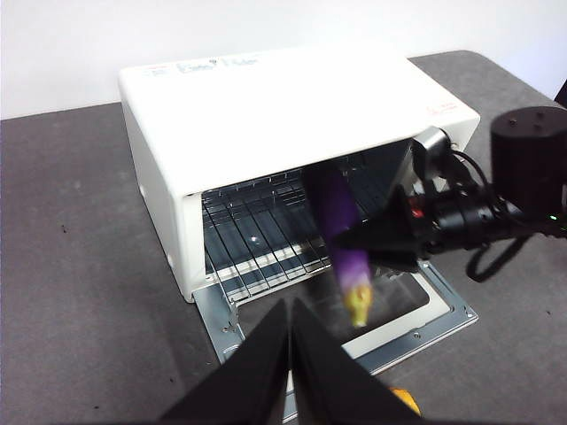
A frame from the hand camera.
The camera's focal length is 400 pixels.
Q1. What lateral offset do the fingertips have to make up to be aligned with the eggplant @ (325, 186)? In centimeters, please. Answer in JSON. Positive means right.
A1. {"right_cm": 4.0}

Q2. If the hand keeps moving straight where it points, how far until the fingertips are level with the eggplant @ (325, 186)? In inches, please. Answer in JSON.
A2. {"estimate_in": 13.6}

